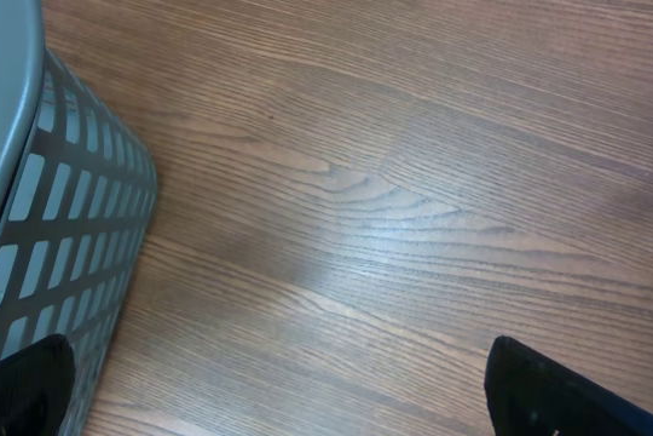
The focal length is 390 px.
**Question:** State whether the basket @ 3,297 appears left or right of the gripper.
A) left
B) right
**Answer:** A

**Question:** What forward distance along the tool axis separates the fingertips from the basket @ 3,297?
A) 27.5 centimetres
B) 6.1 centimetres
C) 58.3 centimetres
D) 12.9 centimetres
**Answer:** B

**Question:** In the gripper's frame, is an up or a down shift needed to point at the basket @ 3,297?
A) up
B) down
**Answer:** B

